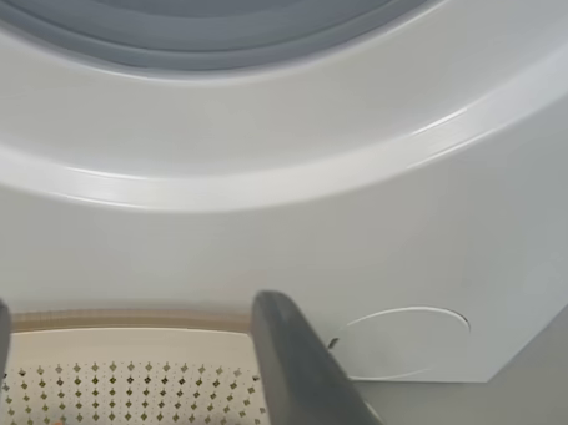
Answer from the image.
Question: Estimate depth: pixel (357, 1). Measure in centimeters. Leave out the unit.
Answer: 28.2

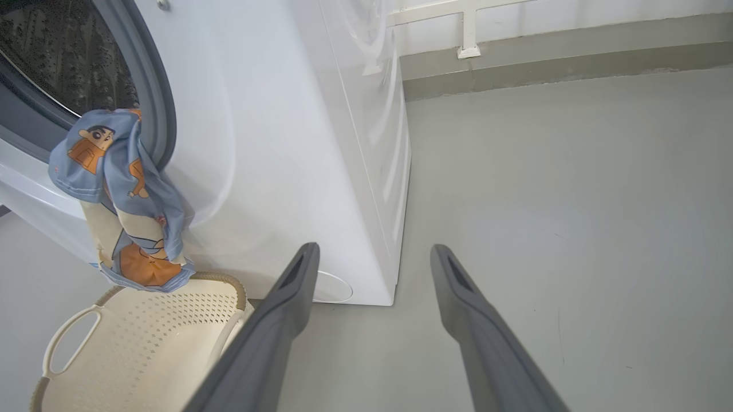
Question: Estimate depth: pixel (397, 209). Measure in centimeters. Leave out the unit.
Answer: 47.8

